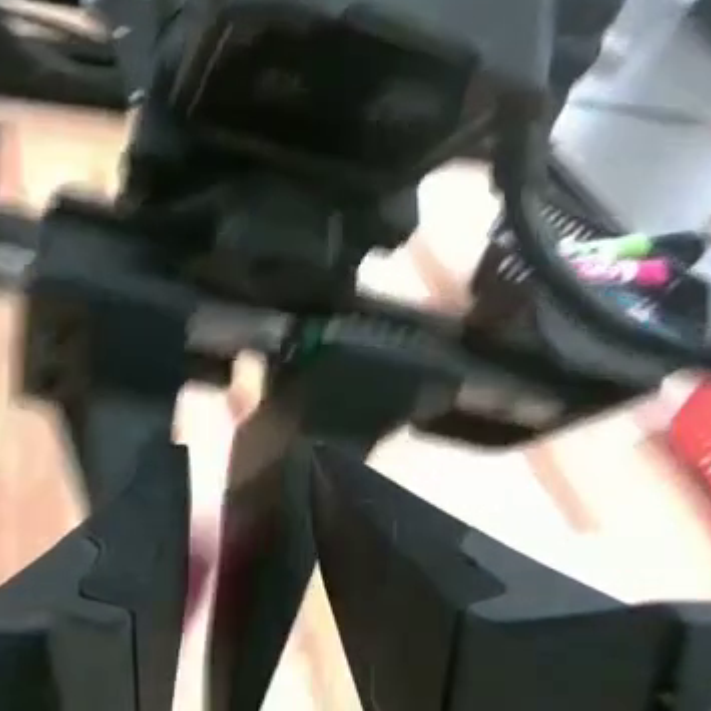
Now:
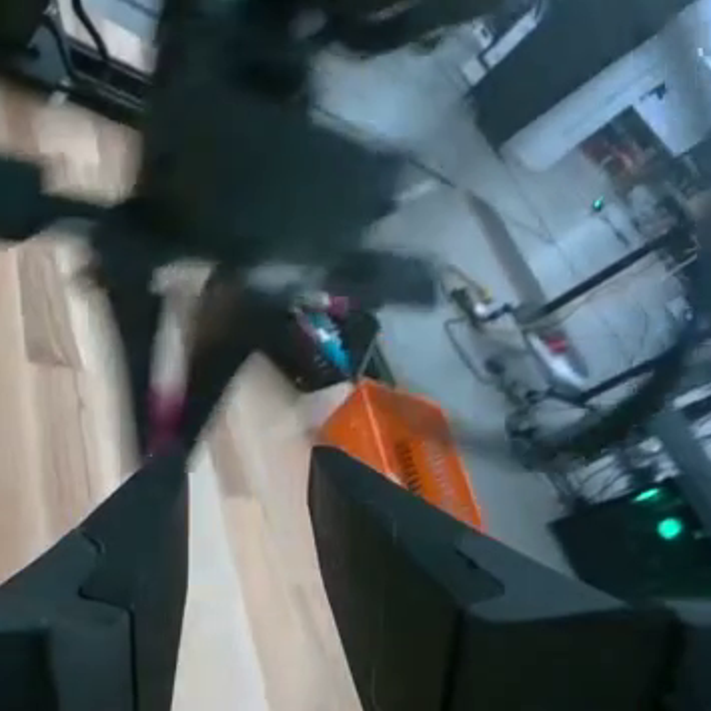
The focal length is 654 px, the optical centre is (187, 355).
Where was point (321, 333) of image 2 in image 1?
[632, 311]
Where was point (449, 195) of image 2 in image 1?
[697, 134]
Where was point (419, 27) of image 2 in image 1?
moved
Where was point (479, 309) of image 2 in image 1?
out of view
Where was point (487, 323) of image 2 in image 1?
out of view
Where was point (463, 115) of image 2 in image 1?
[684, 43]
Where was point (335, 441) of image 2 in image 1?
[695, 443]
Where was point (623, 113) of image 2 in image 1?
out of view
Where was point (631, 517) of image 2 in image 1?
out of view
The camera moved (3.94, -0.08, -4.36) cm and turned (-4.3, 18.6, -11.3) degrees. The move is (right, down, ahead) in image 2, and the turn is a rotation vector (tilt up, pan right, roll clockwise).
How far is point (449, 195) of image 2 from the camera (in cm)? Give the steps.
Match in image 1: (697, 134)
Lens distortion: too large to triangulate
Depth by eye ≈ 411.1 cm
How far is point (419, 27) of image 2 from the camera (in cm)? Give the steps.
Match in image 1: it moved, so can't triangulate
Depth by eye ≈ 17.0 cm
